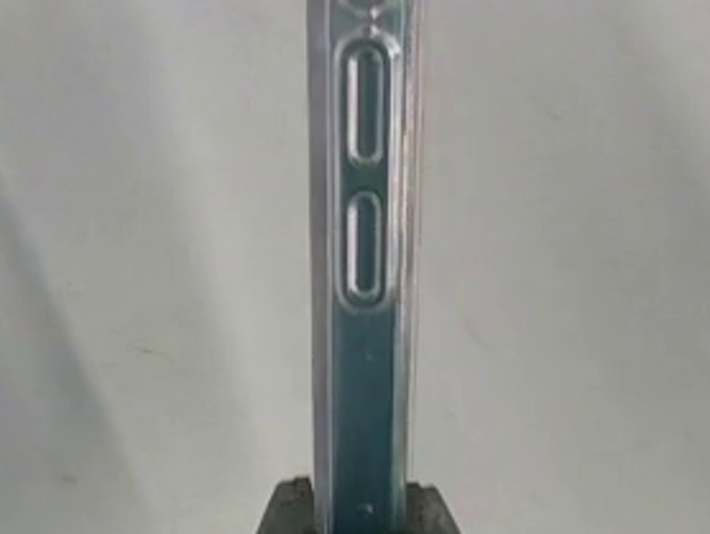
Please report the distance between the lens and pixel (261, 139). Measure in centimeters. 30.0 centimeters
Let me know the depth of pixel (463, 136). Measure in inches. 12.9 inches
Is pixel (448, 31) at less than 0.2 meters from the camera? no
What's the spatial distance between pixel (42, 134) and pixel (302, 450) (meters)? 0.112 meters
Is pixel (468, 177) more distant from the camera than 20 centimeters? yes
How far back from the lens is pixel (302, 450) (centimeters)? 28.2 centimeters
